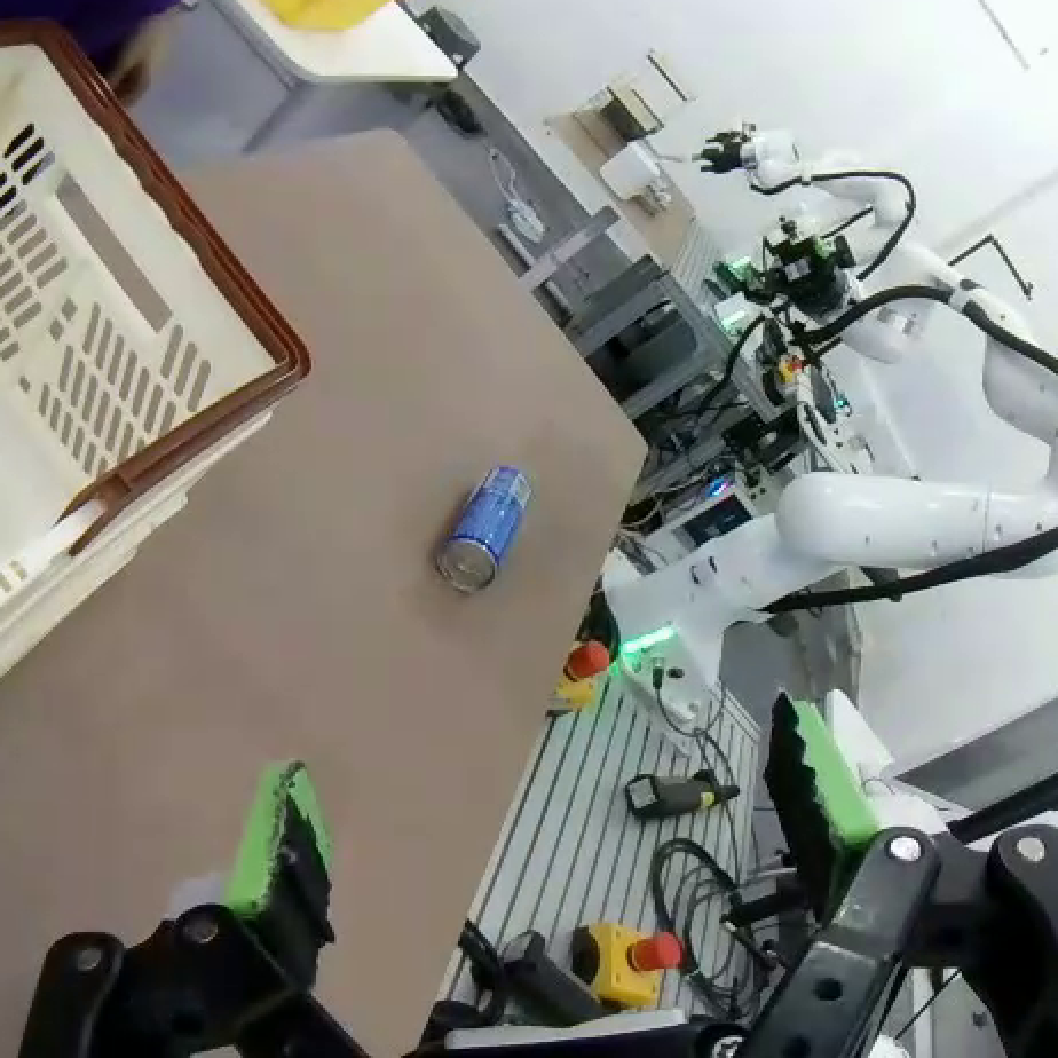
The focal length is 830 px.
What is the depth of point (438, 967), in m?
0.494
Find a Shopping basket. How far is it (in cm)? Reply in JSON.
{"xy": [209, 330], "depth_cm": 36.7}
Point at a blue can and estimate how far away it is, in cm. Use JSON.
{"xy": [484, 527], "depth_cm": 70.0}
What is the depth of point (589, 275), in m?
3.793
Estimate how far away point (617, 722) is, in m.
1.036
